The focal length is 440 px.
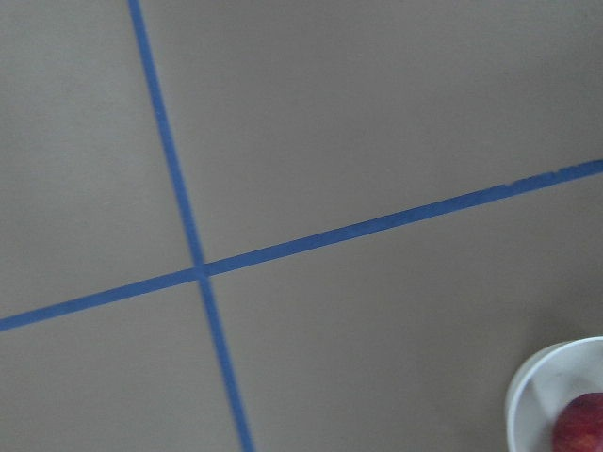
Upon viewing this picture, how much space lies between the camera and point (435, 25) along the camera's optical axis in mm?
324

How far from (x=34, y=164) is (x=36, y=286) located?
0.102 metres

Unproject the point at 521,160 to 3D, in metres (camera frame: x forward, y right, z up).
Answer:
(0.309, 0.155, 0.048)

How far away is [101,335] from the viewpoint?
346 mm

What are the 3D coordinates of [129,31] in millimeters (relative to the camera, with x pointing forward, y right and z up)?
(362, -142, 163)

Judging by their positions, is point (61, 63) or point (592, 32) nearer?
point (592, 32)

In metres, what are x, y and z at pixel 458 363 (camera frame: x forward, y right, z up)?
(0.306, 0.110, -0.095)

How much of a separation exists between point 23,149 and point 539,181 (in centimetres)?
40.8

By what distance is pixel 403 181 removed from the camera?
320 millimetres

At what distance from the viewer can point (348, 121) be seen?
0.329m

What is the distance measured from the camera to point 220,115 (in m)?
0.345

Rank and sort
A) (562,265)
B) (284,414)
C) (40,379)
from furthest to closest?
1. (40,379)
2. (284,414)
3. (562,265)

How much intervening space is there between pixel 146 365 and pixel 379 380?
178 millimetres

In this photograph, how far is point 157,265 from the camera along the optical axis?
34.4 centimetres

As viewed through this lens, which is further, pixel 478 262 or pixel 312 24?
pixel 312 24

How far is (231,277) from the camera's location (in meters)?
0.335

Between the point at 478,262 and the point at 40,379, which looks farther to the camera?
the point at 40,379

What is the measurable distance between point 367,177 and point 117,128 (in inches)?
8.15

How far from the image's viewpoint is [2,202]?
36.8 centimetres

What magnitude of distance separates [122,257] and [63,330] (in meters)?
0.077

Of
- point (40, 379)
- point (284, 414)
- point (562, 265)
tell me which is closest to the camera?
point (562, 265)

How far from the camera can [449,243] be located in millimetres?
312

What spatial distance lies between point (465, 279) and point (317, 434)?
0.154 meters
